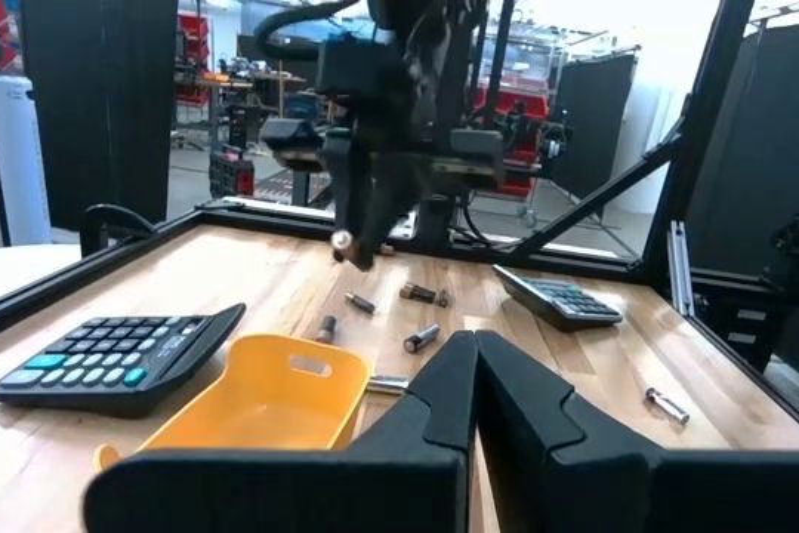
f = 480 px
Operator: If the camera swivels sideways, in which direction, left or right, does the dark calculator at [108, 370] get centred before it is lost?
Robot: left
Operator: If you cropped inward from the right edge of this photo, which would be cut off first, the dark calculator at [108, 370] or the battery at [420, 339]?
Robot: the battery
